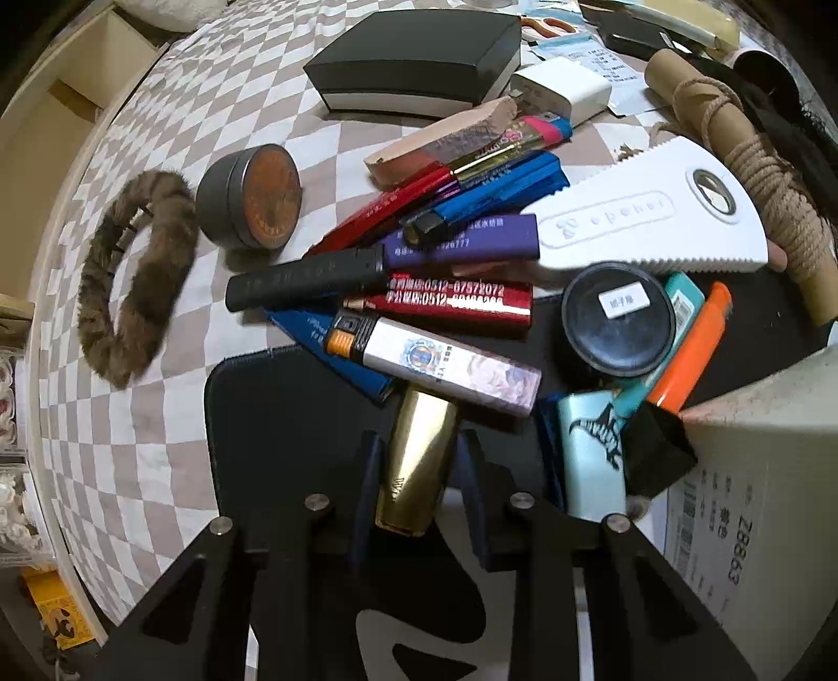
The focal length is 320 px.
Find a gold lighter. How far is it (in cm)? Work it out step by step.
Position in the image: (417, 467)
Edge pixels: (388, 456), (449, 471)
Apparent size = sqrt((449 - 388)^2 + (471 - 456)^2) = 63 px
Physical size: about 2.3 cm
Depth = focal length * physical size / apparent size = 320 * 2.3 / 63 = 11.7 cm
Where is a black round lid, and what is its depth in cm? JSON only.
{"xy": [618, 320], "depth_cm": 9.8}
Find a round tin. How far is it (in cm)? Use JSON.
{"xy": [252, 197], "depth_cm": 11.5}
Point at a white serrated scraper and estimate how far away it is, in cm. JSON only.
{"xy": [655, 220], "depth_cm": 10.4}
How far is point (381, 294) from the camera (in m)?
0.13
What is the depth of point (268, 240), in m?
0.14
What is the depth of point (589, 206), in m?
0.11
